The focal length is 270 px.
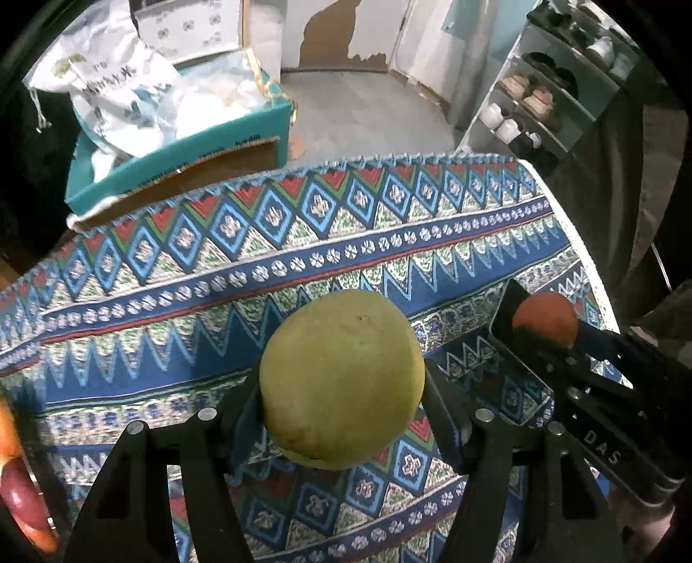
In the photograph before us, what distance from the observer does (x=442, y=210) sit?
23.6cm

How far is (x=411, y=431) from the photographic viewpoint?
0.542 ft

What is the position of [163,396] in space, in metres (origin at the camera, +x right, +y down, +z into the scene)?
(-0.118, 0.069, 0.134)

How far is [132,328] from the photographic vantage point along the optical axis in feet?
0.467

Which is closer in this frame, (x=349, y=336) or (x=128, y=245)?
(x=349, y=336)

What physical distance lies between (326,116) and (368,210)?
3.030 ft

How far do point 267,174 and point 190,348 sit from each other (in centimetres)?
14.5

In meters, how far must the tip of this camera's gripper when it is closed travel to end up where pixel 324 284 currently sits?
0.075

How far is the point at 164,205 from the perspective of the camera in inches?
6.64

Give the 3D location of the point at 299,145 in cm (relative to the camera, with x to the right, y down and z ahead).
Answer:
(-8.7, -28.9, 46.3)

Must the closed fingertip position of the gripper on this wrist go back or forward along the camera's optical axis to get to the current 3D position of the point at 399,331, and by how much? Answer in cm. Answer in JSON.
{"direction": "back", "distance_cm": 3.4}

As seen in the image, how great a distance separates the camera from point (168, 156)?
0.817ft

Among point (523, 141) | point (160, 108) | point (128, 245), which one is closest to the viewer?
point (128, 245)

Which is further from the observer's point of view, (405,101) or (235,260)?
(405,101)

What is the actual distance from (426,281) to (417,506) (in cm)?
17.8

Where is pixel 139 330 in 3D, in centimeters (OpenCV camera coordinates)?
(-14.3, 2.7, 14.4)

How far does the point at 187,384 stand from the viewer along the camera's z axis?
144 millimetres

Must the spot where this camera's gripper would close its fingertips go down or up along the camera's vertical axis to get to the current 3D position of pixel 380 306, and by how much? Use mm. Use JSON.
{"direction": "up", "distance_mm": 29}

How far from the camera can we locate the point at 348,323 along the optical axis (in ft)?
0.300

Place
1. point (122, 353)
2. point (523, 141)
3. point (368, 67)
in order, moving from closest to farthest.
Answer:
point (122, 353), point (523, 141), point (368, 67)

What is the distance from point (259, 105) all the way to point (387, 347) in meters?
0.361

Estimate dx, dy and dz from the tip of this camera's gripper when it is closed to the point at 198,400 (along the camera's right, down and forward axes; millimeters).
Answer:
(-93, 35, 12)

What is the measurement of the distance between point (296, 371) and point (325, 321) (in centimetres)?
2.0

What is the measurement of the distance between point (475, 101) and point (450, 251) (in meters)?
1.197

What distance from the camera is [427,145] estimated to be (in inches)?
36.29

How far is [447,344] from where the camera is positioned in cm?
19.7

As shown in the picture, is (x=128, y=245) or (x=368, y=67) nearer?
(x=128, y=245)
